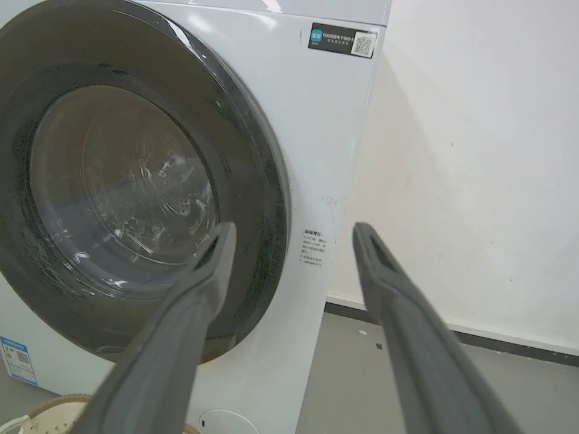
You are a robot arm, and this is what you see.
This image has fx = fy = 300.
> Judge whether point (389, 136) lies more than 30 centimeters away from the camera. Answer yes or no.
Yes
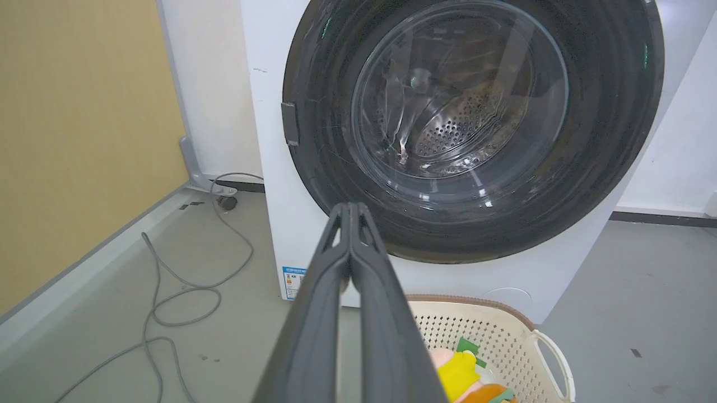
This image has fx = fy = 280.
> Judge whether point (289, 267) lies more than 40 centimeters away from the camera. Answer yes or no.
Yes
